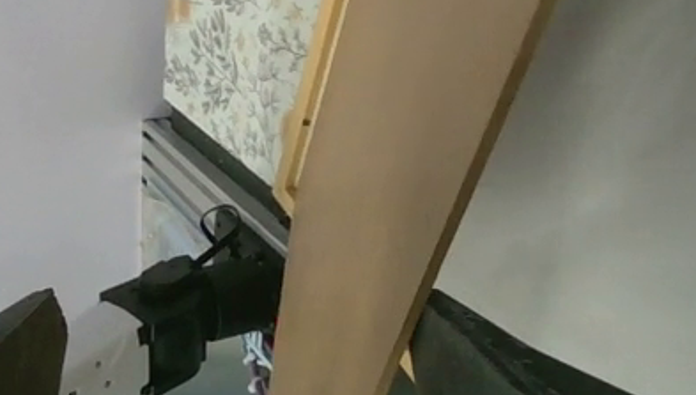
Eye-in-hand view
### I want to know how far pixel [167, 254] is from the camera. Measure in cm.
85.9 cm

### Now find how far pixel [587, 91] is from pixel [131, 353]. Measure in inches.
13.5 in

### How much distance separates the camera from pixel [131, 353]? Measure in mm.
526 mm

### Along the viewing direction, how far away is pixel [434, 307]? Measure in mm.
133 mm

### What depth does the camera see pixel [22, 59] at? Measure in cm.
75.0 cm

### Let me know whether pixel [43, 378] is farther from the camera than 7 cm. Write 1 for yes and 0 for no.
1

